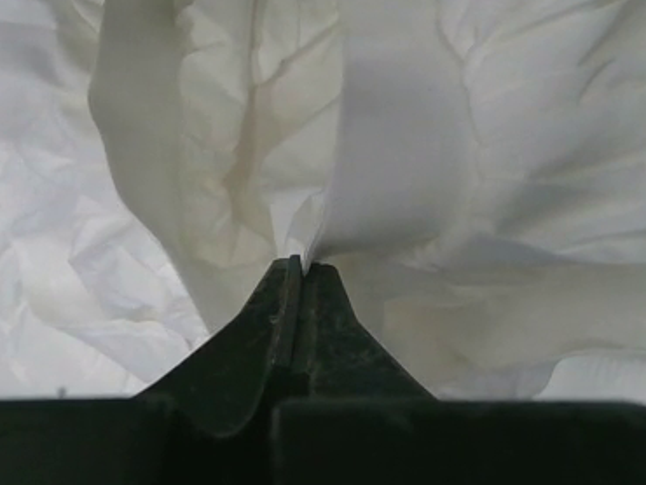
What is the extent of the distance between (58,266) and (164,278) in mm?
74

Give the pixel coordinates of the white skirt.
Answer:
(503, 68)

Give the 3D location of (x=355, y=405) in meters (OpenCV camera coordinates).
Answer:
(0.002, 0.008, 0.035)

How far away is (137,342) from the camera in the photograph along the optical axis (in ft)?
1.01

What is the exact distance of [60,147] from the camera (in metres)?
0.31

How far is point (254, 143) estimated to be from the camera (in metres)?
0.25

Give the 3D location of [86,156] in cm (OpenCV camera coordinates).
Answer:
(-10.4, -3.8, 29.8)

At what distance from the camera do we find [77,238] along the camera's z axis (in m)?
0.31

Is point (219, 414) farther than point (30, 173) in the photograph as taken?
No

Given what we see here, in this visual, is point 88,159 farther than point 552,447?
Yes

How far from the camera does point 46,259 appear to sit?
0.33 meters

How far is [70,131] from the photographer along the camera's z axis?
300mm

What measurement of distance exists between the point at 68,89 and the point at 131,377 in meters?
0.14

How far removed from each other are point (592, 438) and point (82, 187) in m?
0.30

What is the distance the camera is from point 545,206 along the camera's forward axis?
18.3 cm

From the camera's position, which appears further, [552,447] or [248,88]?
[248,88]

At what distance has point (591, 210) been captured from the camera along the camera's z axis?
7.10 inches

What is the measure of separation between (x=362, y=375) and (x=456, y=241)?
0.349 feet
